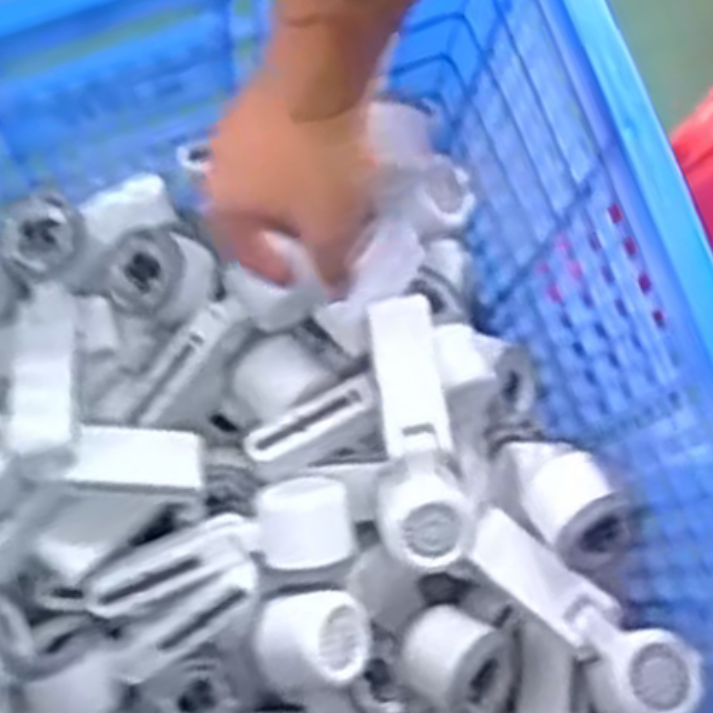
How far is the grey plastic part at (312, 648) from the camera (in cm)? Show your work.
Opposite edges: (252, 642), (373, 642)
True size ≈ 7.5 cm
Apparent size = 373 - 252 = 121 px
Focal length ≈ 1310 px
Distance = focal length · true size / apparent size = 1310 · 7.5 / 121 = 81.2 cm
